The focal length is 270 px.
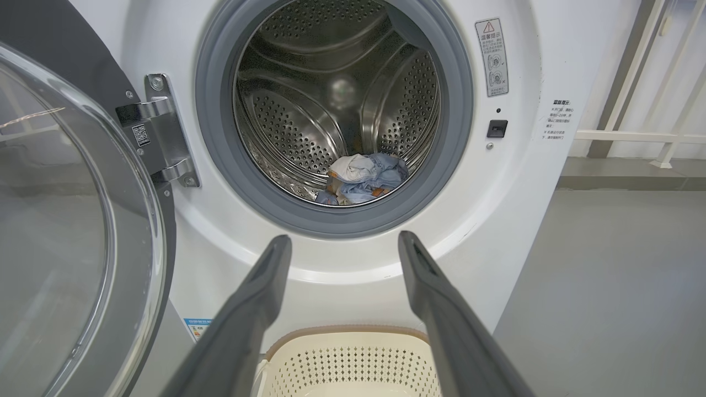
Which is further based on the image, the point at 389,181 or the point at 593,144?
the point at 593,144

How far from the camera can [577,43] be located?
0.268 m

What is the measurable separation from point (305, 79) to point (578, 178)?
50.02 inches

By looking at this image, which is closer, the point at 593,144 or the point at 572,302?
the point at 572,302

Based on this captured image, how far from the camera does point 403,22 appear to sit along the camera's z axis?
11.72 inches

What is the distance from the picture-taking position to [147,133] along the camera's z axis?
280 mm

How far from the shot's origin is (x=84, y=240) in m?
0.222

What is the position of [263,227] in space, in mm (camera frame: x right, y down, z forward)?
(-128, 53, 397)

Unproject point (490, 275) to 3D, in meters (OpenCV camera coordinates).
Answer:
(0.223, 0.133, 0.425)

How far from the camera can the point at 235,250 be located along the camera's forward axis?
40.0 centimetres

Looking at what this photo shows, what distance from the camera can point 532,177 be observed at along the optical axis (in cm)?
34.2

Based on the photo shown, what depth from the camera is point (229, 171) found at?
352mm

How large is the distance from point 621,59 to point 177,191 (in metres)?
1.677

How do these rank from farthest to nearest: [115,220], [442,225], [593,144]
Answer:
1. [593,144]
2. [442,225]
3. [115,220]

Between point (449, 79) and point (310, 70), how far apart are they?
15.91 inches

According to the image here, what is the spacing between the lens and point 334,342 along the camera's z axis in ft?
1.478

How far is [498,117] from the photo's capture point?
32.3 cm

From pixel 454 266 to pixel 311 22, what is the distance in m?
0.549

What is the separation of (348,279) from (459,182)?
22.4cm

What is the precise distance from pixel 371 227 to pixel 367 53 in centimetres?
40.0

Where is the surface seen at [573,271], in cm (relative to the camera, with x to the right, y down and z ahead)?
(63.4, 22.5, 74.3)

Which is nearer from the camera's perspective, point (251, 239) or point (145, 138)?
point (145, 138)

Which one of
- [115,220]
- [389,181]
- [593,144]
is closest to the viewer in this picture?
[115,220]
